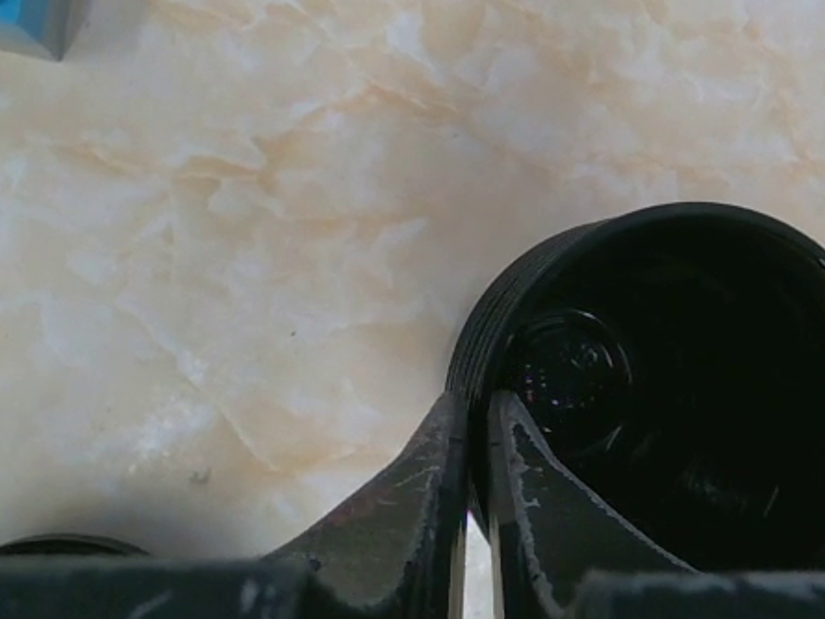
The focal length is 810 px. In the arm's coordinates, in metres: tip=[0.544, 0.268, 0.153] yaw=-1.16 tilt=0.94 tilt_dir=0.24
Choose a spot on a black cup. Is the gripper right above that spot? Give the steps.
Black cup: pixel (677, 332)
Where the gripper would land: (397, 373)
Offset right in the image ≈ 0.062 m
Offset up in the image ≈ 0.014 m
Image right, in the arm's axes = (cos(yaw), sin(yaw)) = (cos(-1.16), sin(-1.16)) = (0.399, -0.917)
Image up, in the arm's axes = (-sin(yaw), cos(yaw)) = (0.917, 0.399)
Move = offset right × image right + offset up × image up = 0.062 × (0.399, -0.917) + 0.014 × (0.917, 0.399) = (0.038, -0.051) m
Target = tip + move = (0.544, 0.268) + (0.038, -0.051) = (0.582, 0.217) m
Length of the move = √(0.038² + (-0.051)²) = 0.064 m
Lined up (within 0.02 m)? 0.064 ≥ 0.02, so no
